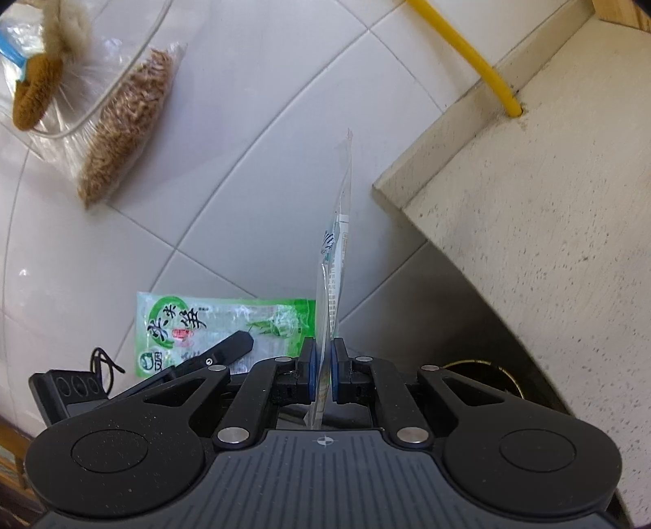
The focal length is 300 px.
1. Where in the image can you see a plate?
no plate in this image
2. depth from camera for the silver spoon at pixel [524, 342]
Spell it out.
can't see any silver spoon
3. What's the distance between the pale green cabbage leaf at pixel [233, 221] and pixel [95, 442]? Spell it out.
no pale green cabbage leaf in this image
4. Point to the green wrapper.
[220, 326]
